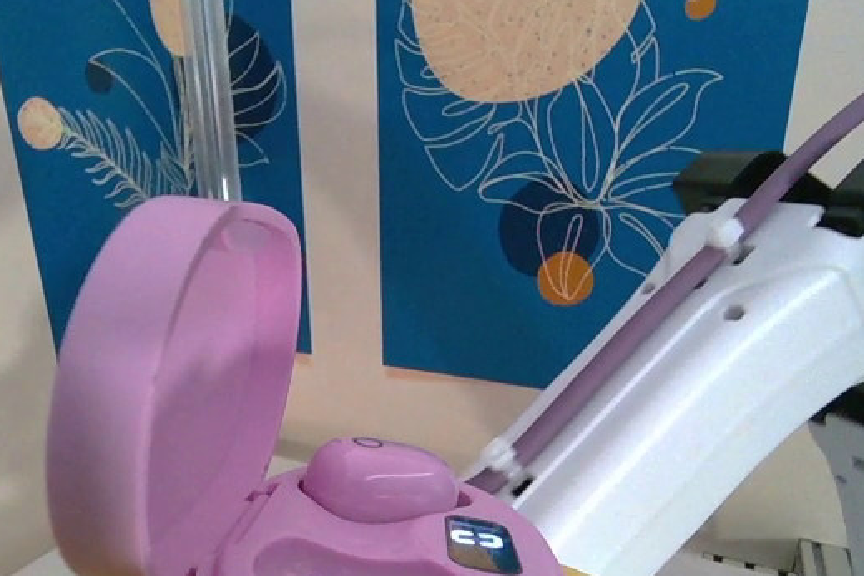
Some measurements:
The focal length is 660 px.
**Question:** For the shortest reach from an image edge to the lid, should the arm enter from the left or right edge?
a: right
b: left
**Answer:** b: left

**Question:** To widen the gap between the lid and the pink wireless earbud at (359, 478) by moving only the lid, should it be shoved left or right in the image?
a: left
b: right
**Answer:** a: left

